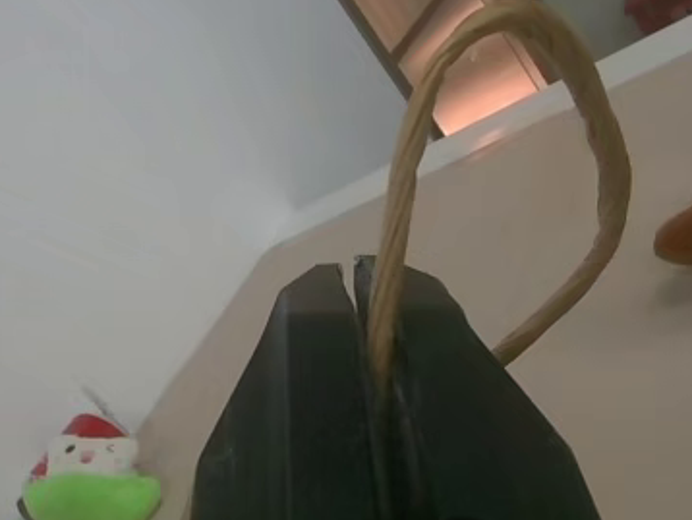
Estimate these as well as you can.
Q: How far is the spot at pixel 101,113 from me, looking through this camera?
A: 84 centimeters
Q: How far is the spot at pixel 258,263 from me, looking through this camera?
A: 93 centimeters
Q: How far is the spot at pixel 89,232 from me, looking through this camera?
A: 78 centimeters
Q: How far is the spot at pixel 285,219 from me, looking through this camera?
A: 101 centimeters
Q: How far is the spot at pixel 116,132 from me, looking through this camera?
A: 85 centimeters
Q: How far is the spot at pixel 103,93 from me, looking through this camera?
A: 85 centimeters
